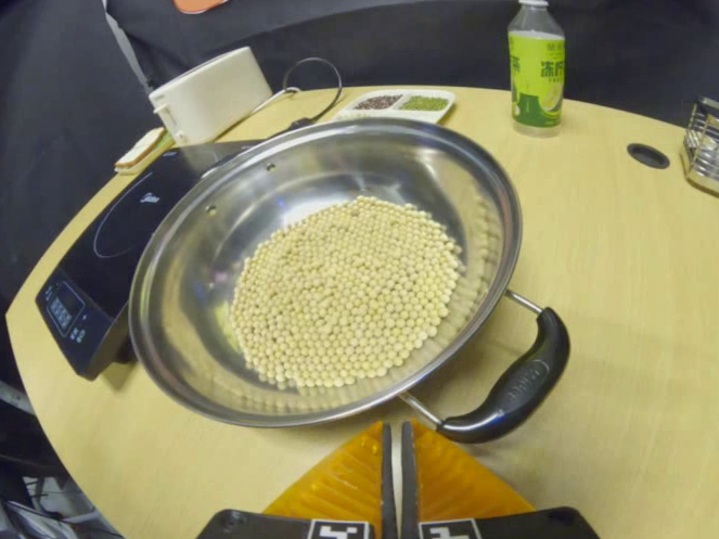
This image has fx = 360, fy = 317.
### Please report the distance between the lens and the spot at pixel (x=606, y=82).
Maybe 41.5 centimeters.

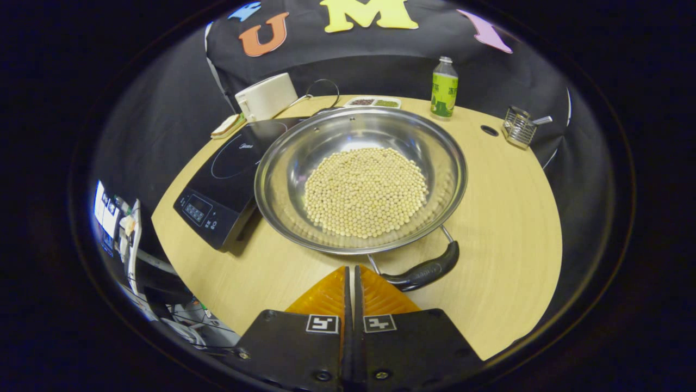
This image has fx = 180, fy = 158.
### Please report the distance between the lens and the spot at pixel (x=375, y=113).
Maybe 26.4 centimeters.

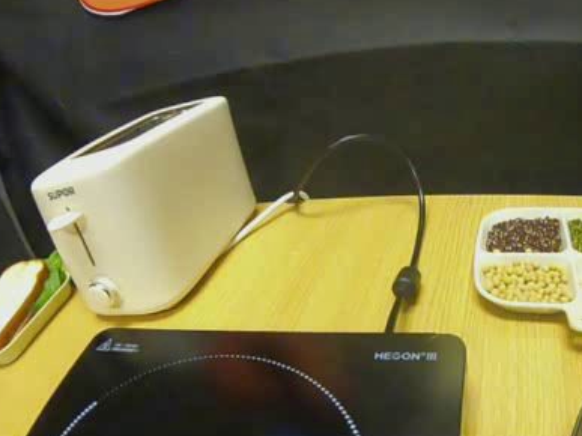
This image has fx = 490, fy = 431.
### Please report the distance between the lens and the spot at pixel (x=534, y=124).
Maybe 50.1 centimeters.

